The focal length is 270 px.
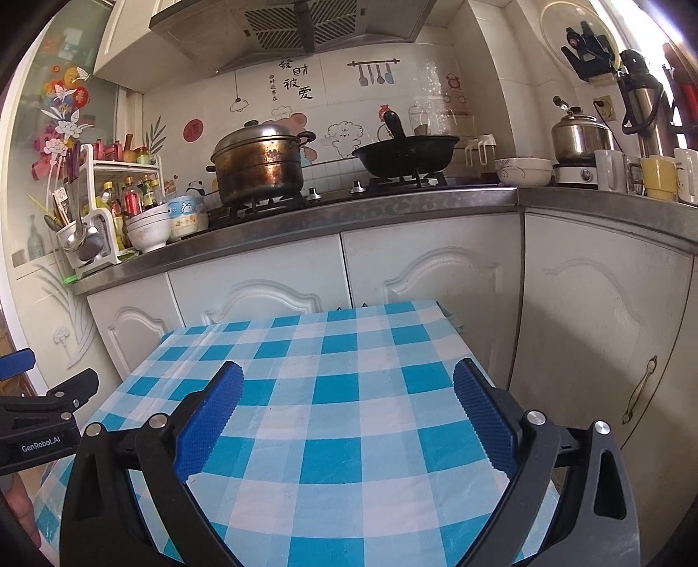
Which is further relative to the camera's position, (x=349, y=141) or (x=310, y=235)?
(x=349, y=141)

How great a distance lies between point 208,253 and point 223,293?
0.319 ft

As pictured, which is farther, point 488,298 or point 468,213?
point 488,298

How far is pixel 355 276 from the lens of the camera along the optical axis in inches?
20.99

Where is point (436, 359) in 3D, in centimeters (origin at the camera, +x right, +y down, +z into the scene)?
(11.4, 9.5, 34.2)

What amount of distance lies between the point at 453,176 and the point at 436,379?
83.3 cm

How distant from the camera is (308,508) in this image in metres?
0.163

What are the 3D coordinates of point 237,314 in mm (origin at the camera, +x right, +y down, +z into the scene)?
(-247, 57, 551)

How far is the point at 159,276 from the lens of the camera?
51.5cm

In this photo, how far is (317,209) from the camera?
46.4cm

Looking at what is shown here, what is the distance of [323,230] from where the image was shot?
0.499 m

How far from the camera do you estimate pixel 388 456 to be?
0.210m

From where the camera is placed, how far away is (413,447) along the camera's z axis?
0.214 metres

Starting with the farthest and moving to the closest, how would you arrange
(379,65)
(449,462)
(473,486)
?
(379,65) > (449,462) > (473,486)

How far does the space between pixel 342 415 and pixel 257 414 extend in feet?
0.337

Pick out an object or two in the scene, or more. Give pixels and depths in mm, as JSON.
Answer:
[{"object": "large pot", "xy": [260, 168], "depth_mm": 606}, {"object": "black wok", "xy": [406, 155], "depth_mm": 597}, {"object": "steel counter", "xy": [349, 214], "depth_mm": 469}]

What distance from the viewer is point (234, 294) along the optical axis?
537 millimetres

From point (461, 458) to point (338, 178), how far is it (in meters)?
0.960
